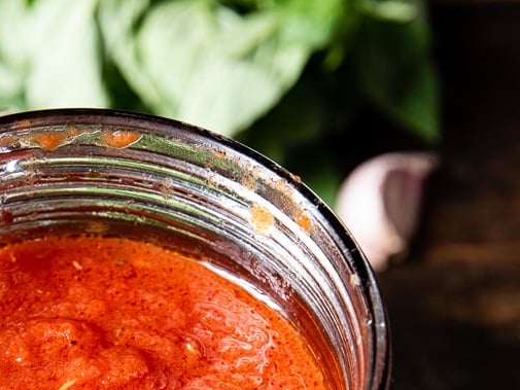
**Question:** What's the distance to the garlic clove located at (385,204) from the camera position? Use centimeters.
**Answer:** Around 60.0 cm.

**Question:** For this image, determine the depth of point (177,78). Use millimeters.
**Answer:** 595 mm or so.

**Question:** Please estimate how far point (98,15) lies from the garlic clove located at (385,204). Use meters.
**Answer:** My estimate is 0.083 m.

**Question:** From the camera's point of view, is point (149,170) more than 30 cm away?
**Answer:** Yep.

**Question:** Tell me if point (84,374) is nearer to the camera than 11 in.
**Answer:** Nope.

